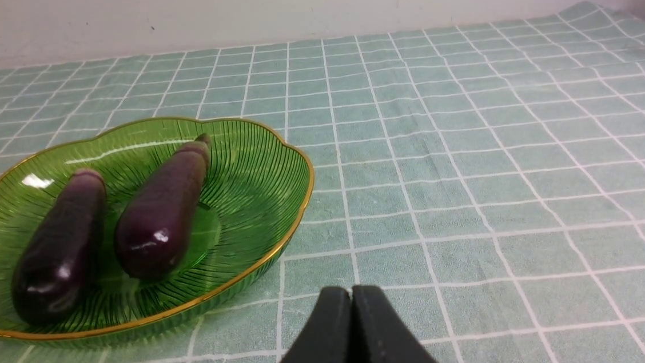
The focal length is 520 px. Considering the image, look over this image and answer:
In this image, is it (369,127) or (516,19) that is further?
(516,19)

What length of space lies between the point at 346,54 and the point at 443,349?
49.2 centimetres

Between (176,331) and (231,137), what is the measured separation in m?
0.20

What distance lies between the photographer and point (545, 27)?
2.297 feet

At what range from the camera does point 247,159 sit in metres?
0.44

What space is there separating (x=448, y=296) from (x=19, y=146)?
1.529ft

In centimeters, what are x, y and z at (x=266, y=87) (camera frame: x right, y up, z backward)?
(-6.7, 11.2, -62.2)

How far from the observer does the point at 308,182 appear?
364 millimetres

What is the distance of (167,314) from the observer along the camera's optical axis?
0.886 ft

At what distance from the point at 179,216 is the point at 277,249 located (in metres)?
0.09

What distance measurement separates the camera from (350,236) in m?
0.37

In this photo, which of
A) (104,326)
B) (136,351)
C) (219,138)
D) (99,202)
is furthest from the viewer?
(219,138)

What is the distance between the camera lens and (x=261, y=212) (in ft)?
1.30

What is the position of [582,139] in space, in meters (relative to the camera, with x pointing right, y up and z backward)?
(0.228, 0.037, -0.452)

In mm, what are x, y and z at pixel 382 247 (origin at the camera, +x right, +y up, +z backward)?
(41, -46, -356)

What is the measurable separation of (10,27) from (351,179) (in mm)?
596

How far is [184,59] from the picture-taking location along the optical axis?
2.406 feet

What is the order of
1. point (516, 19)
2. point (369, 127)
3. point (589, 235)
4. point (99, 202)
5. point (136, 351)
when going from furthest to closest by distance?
point (516, 19), point (369, 127), point (99, 202), point (589, 235), point (136, 351)

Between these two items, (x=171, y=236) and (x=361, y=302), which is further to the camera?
(x=171, y=236)

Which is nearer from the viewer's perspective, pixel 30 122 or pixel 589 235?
pixel 589 235

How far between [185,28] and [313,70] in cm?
22.2

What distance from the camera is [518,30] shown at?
27.68 inches

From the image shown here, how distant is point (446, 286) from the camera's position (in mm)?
320
